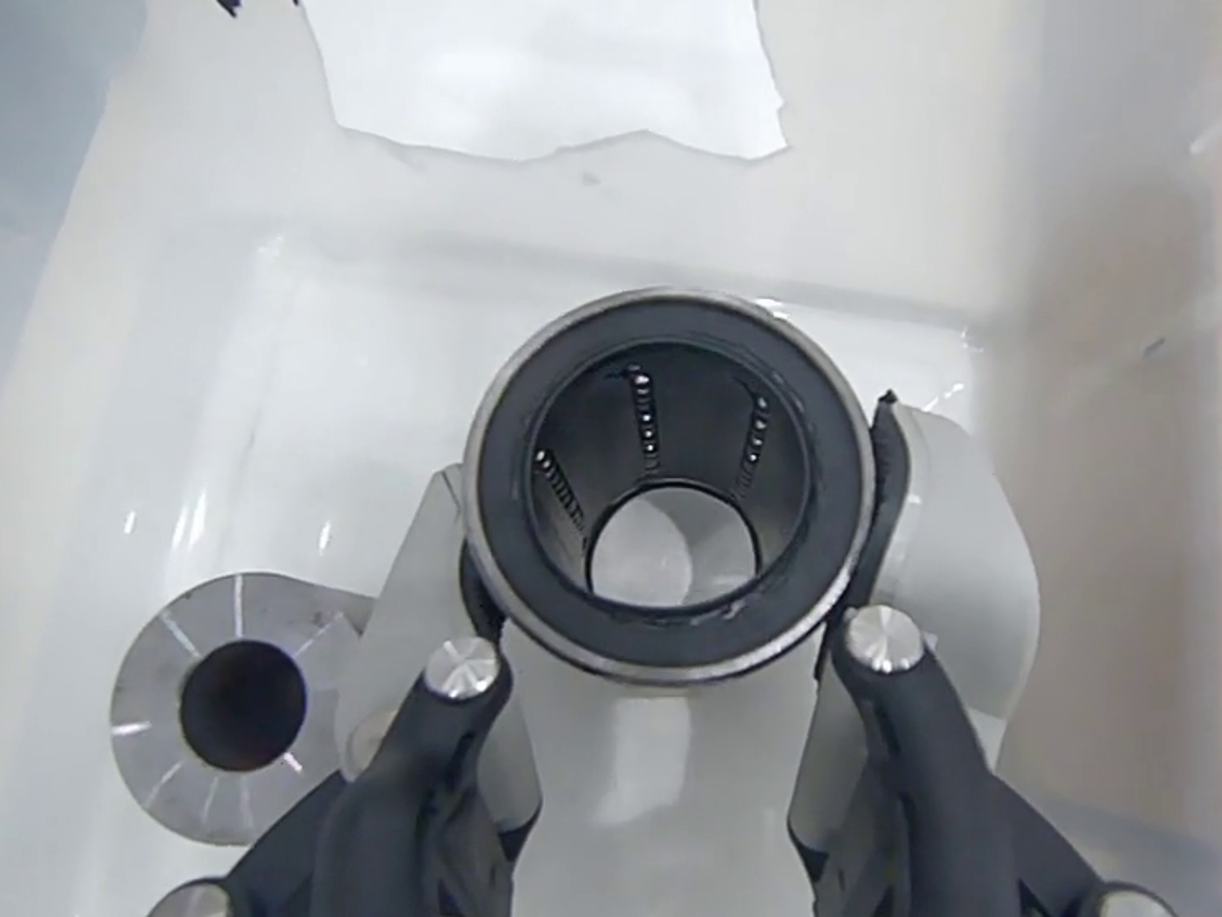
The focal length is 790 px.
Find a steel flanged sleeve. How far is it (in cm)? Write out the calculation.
Position in the image: (227, 712)
Edges: (202, 841), (256, 572)
Span in the image = √((256 − 202)² + (841 − 572)²) = 274 px
True span ≈ 3.8 cm
Depth = focal length × true span / span in the image = 790 × 3.8 / 274 = 11.0 cm
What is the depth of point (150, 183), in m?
0.170
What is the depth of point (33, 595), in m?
0.159
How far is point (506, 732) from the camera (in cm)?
8.6
